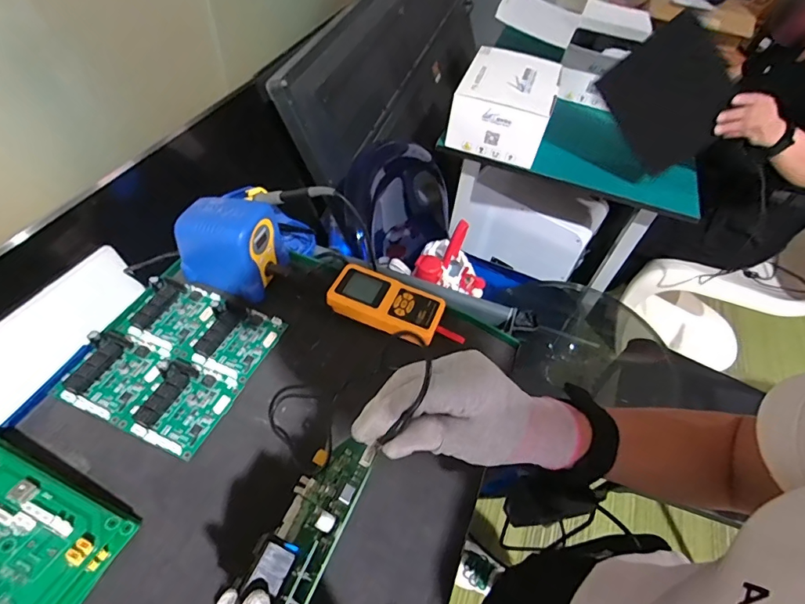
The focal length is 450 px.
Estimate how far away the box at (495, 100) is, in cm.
103.4
